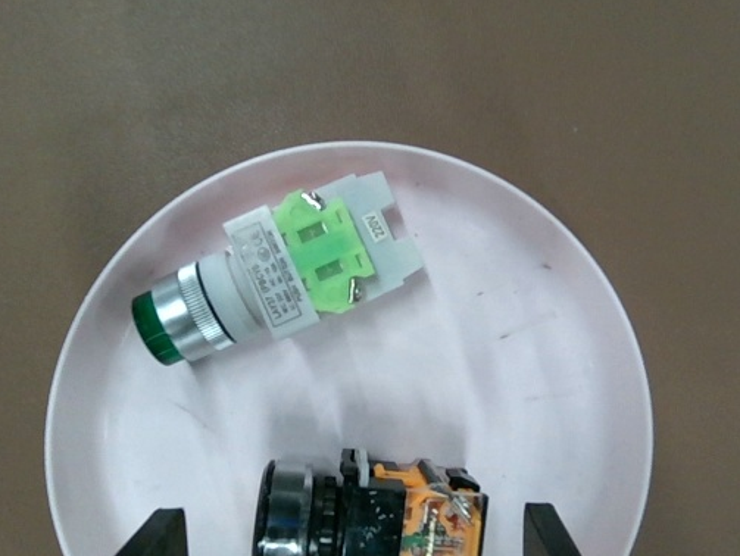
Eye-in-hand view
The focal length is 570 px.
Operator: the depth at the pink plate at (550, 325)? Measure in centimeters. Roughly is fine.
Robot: About 19 centimeters
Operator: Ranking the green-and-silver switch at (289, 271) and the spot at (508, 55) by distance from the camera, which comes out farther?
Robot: The spot at (508, 55)
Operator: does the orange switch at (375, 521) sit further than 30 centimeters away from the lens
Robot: No
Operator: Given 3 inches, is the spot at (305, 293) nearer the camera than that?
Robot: No
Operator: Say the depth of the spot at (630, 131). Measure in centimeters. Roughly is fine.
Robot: About 20 centimeters
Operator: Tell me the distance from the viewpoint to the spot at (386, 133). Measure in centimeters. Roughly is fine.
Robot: About 19 centimeters
